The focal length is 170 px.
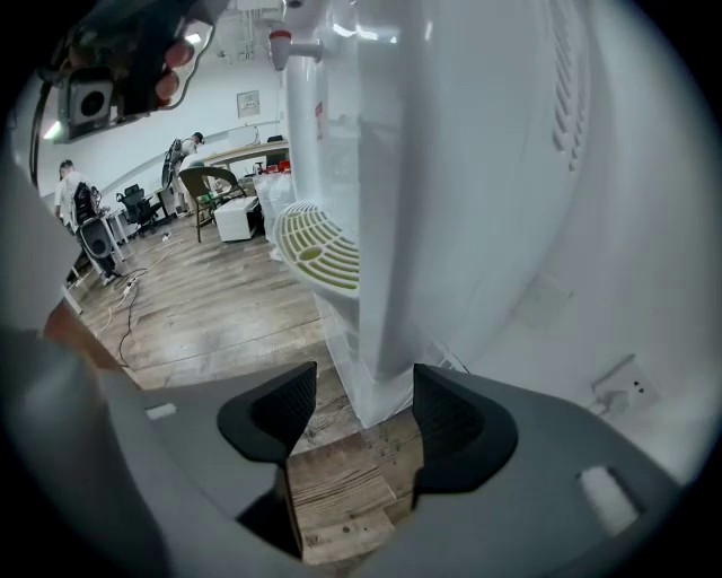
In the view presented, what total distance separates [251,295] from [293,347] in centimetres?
37.7

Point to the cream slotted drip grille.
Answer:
(318, 247)

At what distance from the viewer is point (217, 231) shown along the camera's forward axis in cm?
135.9

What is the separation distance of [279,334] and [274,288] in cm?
27.3

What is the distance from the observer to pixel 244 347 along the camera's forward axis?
1.659 ft

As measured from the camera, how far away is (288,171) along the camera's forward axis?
726mm

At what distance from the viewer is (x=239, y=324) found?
0.578 m

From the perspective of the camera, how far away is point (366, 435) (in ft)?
1.078

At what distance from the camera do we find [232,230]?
106.8 centimetres

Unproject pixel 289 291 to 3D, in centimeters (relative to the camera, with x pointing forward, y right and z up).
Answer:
(72.8, -32.8, -3.6)

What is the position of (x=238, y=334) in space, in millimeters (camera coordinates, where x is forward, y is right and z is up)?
(541, -464, -192)

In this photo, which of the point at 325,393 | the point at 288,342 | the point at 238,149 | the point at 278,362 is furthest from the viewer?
the point at 238,149

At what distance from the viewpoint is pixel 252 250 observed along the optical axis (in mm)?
1038

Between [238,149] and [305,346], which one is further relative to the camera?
[238,149]

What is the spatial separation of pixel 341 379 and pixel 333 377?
0.105ft

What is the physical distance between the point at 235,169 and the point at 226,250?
3.186 m

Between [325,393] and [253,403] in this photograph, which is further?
[325,393]

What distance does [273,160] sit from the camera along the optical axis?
270.1cm
